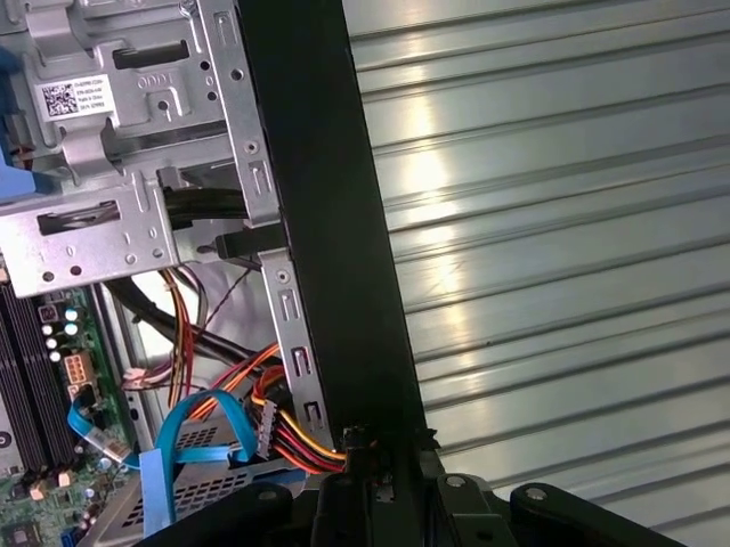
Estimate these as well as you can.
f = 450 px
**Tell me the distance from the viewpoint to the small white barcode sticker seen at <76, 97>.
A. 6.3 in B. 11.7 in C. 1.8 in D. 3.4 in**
A. 6.3 in

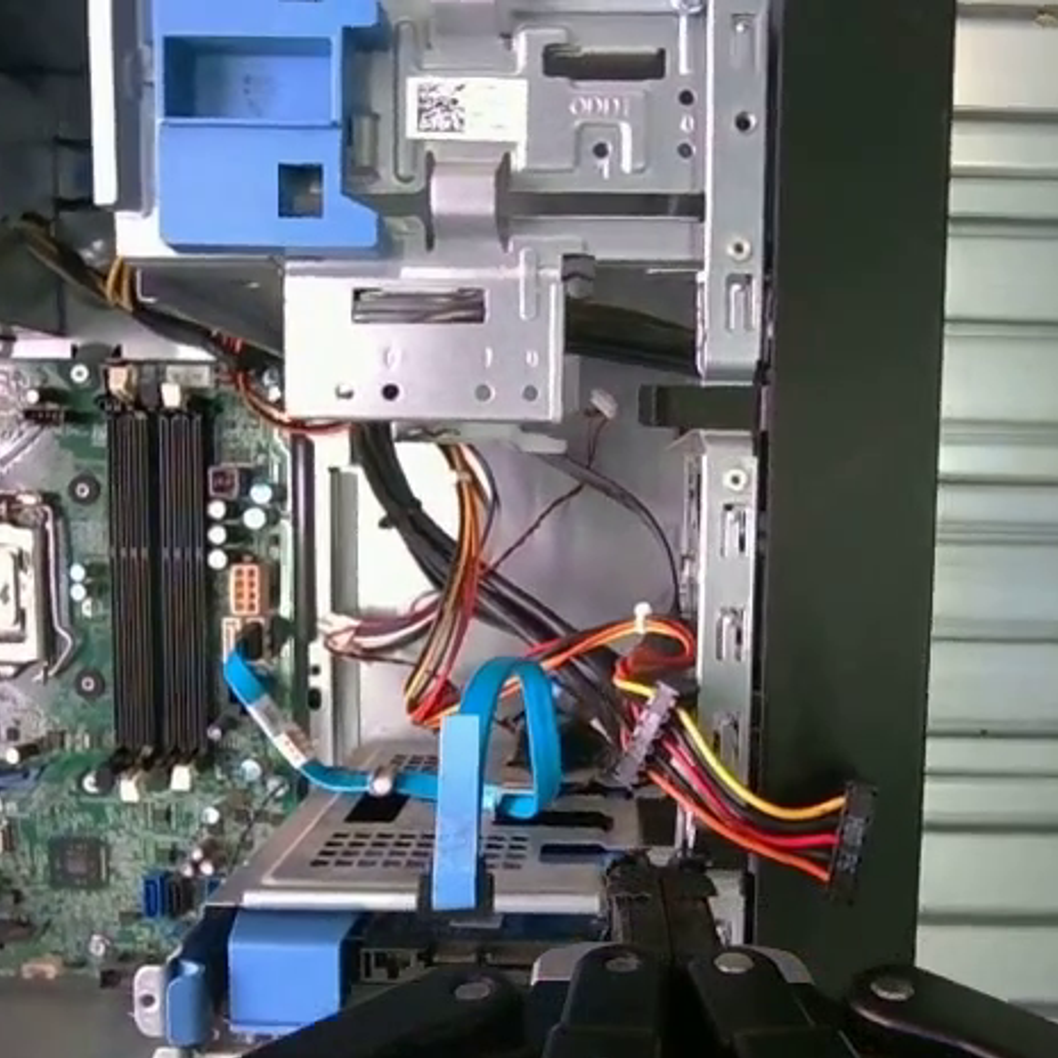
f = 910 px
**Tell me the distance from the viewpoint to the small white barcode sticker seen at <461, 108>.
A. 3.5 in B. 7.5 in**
B. 7.5 in

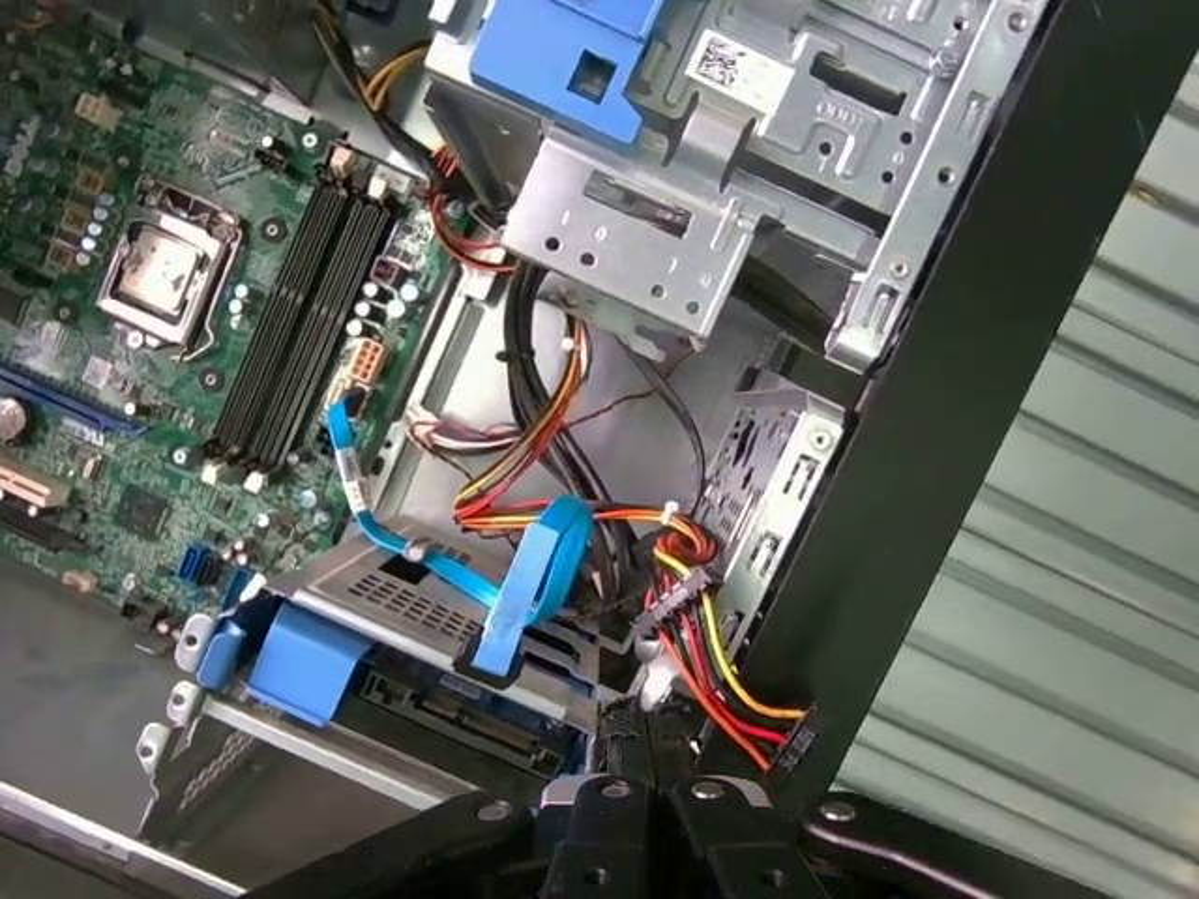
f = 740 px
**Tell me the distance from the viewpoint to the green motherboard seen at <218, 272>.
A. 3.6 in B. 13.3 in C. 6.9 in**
B. 13.3 in

